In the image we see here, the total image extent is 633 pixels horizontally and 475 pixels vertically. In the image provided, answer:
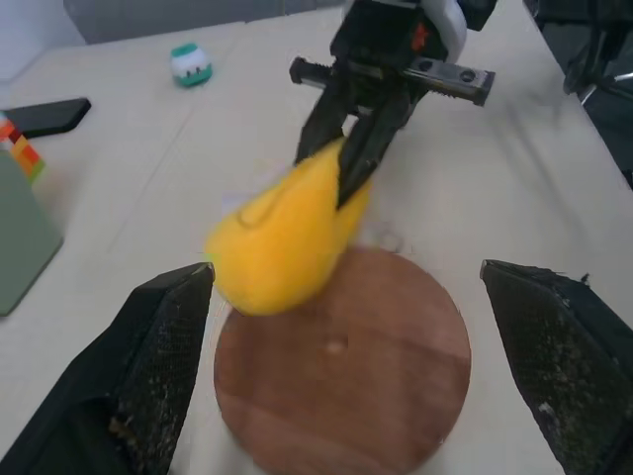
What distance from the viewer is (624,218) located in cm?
25.2

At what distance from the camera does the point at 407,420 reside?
0.19 metres

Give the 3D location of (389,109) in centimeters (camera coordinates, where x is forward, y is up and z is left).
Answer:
(19.4, 6.5, -3.6)

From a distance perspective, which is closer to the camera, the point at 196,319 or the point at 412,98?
the point at 196,319

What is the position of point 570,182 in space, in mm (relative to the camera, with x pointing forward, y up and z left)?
(281, 41, -184)

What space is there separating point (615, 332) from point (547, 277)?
0.056 ft

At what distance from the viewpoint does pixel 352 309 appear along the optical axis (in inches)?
9.11

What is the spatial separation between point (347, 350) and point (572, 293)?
0.510 feet

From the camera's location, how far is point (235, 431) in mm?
199

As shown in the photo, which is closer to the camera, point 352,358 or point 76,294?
point 352,358

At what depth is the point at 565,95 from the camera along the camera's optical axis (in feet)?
1.15

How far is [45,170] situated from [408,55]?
420 mm

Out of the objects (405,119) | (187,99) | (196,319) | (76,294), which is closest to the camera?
(196,319)

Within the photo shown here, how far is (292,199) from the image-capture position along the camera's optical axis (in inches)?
6.72

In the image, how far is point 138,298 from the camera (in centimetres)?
7.3

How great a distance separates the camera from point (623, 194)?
0.867 feet

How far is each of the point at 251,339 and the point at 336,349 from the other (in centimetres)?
5.2

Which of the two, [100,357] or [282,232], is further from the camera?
[282,232]

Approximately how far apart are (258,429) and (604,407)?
172mm

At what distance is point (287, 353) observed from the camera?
0.22 meters

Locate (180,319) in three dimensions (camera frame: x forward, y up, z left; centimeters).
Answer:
(7.8, -1.6, 2.7)

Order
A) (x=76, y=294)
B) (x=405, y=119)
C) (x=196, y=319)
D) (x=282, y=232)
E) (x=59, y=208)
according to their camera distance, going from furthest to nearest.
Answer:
(x=59, y=208) > (x=76, y=294) > (x=405, y=119) > (x=282, y=232) > (x=196, y=319)

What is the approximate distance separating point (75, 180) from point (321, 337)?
334 millimetres
